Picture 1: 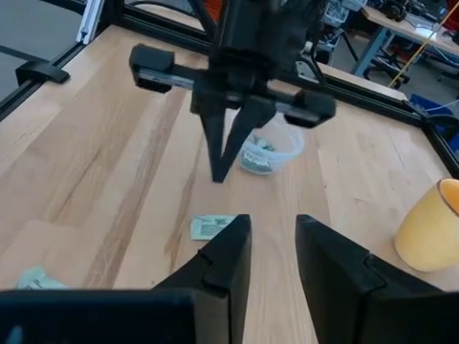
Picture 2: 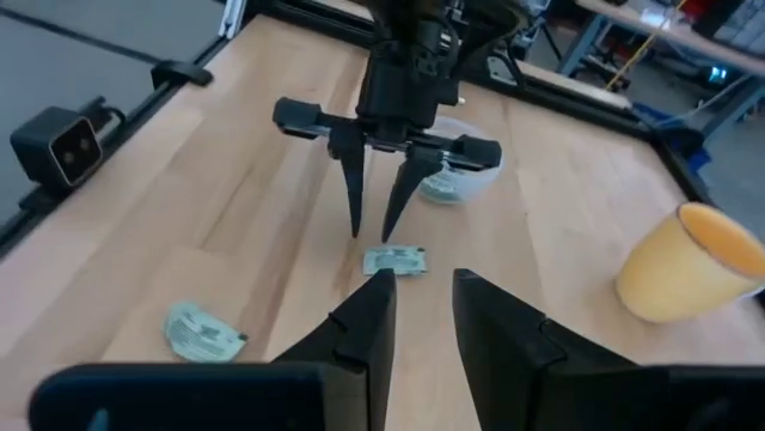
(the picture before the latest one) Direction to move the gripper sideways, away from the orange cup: left.
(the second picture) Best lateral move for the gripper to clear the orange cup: left.
